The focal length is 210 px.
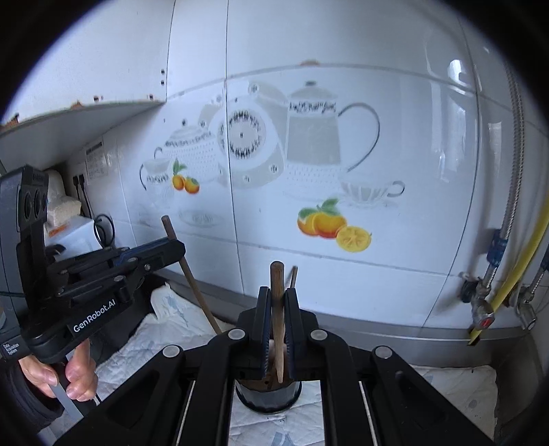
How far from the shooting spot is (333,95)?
19.3cm

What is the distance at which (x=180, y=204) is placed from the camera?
34.4 centimetres

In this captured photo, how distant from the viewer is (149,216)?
15.63 inches

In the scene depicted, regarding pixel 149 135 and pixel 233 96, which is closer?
pixel 233 96

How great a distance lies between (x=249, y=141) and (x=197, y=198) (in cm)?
13.2

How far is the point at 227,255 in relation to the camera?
1.153ft

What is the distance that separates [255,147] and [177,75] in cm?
19.7

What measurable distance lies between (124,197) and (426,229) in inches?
23.53

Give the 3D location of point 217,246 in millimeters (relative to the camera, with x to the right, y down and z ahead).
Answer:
(-99, 16, 352)

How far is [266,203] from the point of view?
28.3 cm

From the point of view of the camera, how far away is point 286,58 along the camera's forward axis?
187 mm

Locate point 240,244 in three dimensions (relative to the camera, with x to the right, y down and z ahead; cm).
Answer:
(-5.6, 1.2, 33.1)

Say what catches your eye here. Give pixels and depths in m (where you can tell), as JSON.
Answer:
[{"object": "glossy tiled wall", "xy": [309, 103], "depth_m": 0.206}, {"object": "yellow hose", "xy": [518, 271]}, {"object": "white appliance", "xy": [74, 237]}, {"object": "lighter wooden chopstick", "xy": [276, 280]}, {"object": "white patterned cloth", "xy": [178, 340], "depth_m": 0.387}, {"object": "thin dark stick", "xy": [293, 277], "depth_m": 0.306}]

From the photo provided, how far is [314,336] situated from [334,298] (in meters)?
0.258

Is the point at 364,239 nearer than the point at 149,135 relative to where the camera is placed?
Yes

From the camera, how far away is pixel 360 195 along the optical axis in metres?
0.232

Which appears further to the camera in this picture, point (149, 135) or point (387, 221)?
point (149, 135)

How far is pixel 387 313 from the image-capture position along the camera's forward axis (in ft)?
0.934
